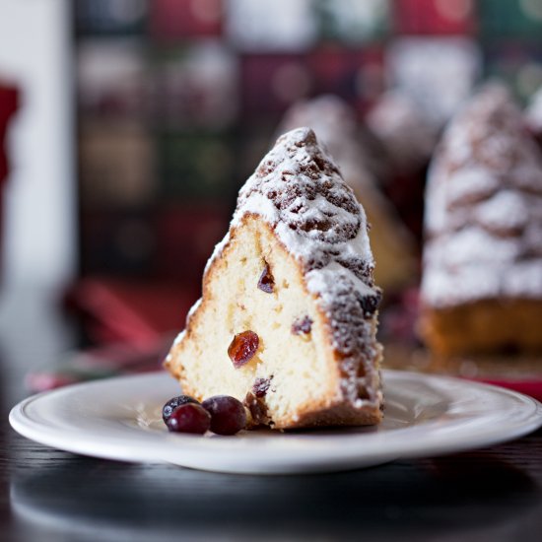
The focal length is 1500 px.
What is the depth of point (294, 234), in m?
0.505
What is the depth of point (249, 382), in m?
0.516
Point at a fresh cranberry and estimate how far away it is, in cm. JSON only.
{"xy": [226, 414], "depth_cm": 48.9}
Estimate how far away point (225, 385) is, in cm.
52.8
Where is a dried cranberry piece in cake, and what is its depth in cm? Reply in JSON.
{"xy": [243, 348], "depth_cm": 52.0}
